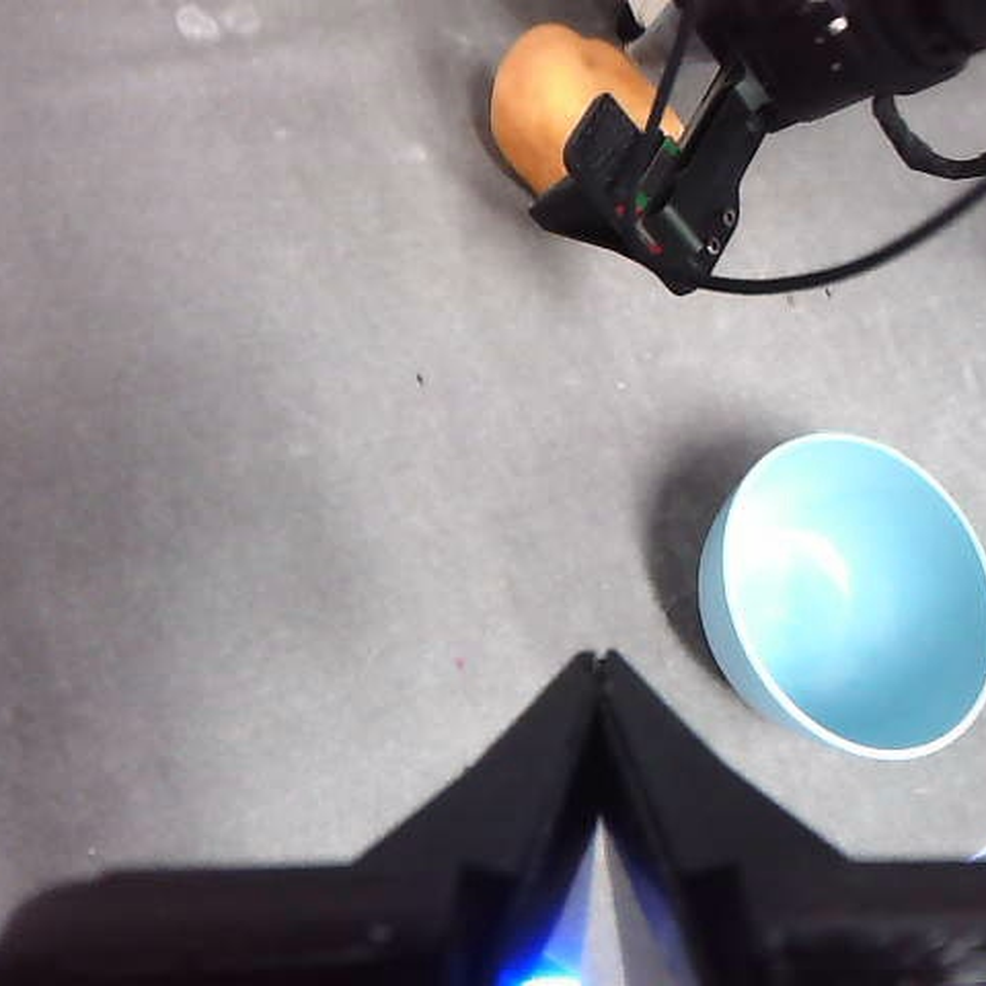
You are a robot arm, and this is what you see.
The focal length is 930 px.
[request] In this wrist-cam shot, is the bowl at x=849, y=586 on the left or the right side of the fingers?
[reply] right
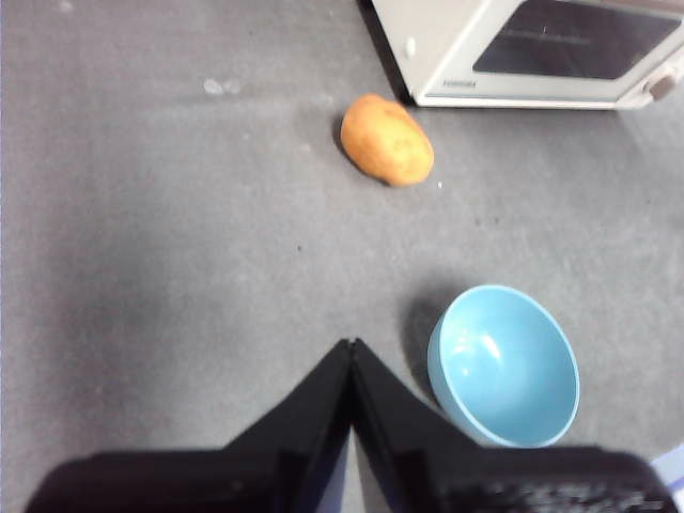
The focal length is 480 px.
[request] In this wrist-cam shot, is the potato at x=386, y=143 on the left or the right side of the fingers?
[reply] right
